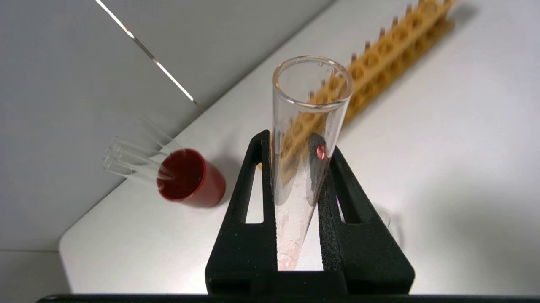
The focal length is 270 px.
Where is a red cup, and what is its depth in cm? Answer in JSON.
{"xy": [194, 194], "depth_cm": 38.3}
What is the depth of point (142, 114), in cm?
46.8
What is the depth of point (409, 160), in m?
0.41
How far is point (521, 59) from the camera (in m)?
0.42
